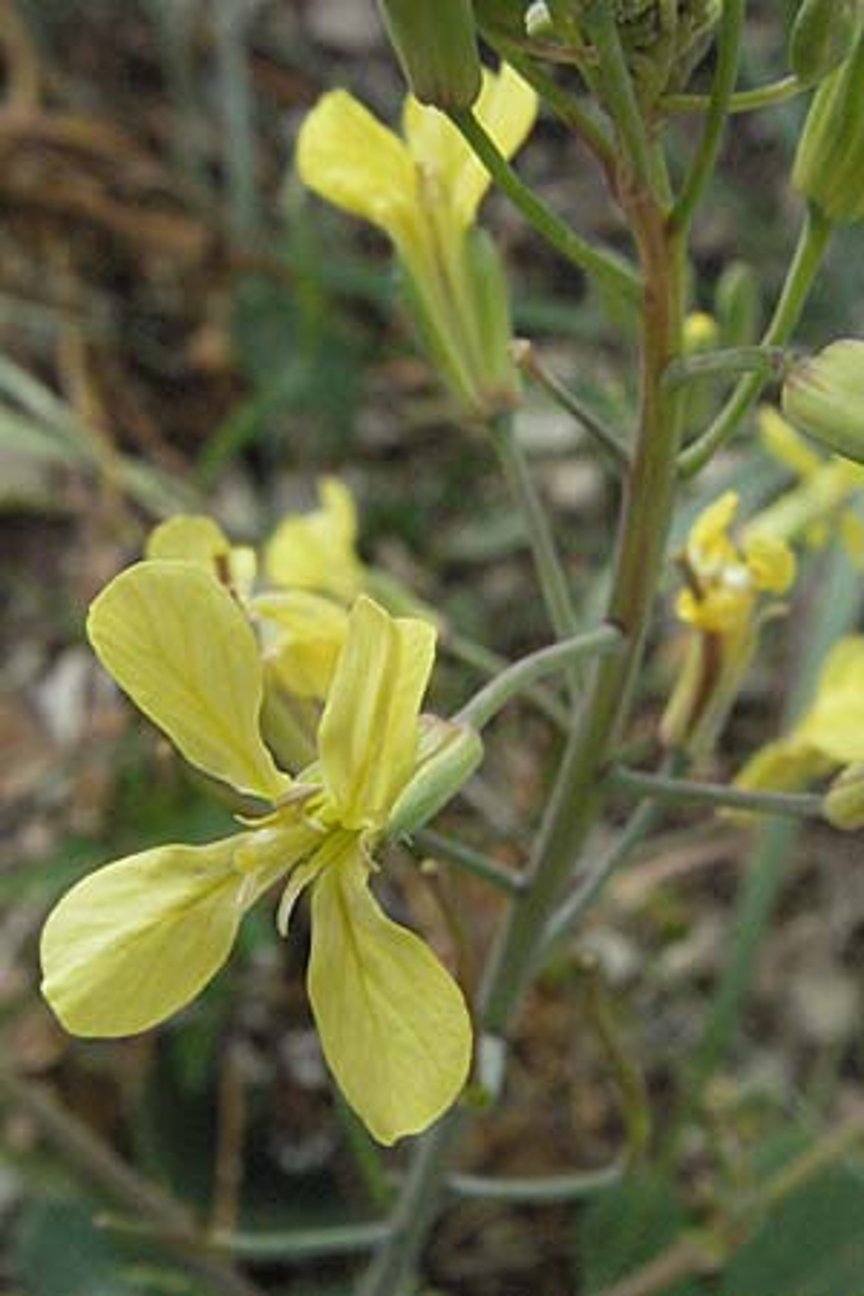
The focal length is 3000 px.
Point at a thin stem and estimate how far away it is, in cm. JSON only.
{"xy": [773, 338], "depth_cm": 14.0}
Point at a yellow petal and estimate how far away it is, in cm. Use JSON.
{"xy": [384, 1009], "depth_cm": 13.0}
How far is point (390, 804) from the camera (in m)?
0.130
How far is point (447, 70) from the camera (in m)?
0.131
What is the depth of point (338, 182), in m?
0.156
